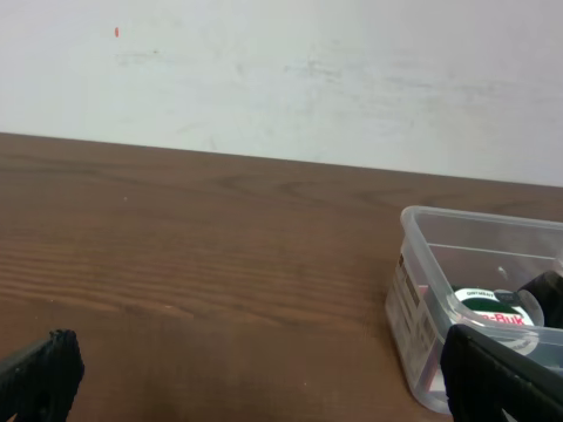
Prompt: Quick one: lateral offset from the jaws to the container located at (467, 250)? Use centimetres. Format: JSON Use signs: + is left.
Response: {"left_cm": -18.5}

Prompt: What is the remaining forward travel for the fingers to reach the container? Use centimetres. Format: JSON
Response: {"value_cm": 20.9}

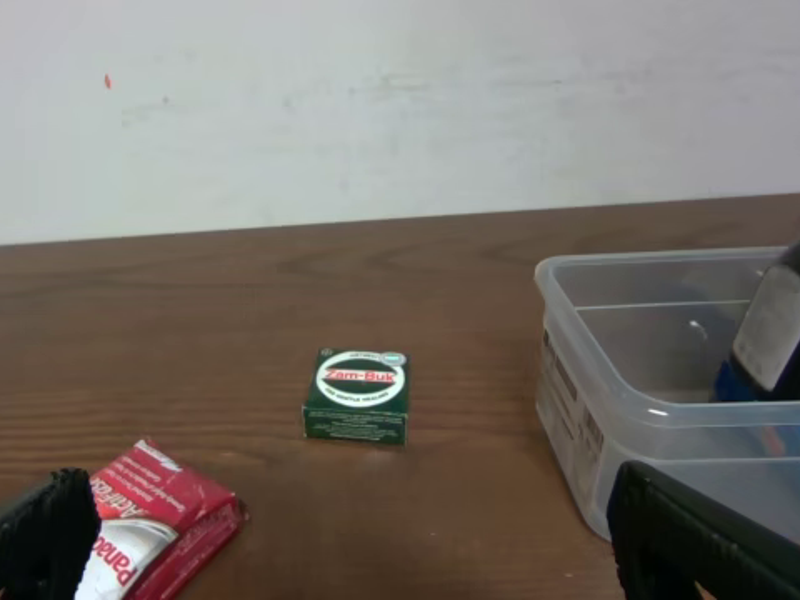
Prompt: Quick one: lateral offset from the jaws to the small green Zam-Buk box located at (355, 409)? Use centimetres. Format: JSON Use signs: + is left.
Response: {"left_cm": -1.0}

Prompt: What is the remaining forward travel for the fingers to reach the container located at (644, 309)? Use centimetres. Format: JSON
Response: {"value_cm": 21.8}

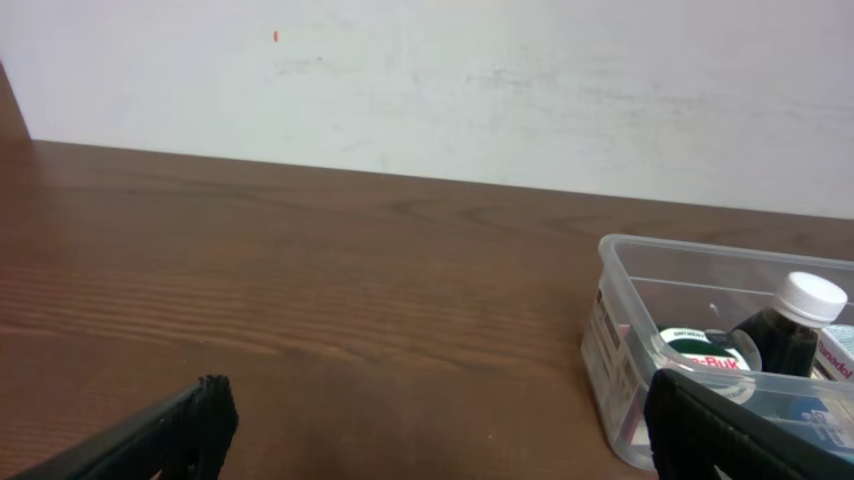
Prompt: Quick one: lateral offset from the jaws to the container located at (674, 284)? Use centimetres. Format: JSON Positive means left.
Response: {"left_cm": -18.5}

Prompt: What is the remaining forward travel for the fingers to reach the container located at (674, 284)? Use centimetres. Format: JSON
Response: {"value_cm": 20.9}

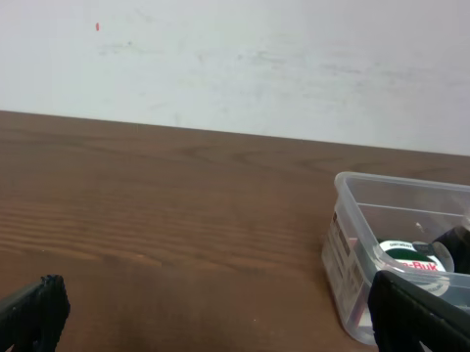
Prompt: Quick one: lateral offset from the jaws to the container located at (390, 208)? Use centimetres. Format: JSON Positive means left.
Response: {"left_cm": -18.5}

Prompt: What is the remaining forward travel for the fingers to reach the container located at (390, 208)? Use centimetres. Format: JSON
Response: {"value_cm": 21.0}

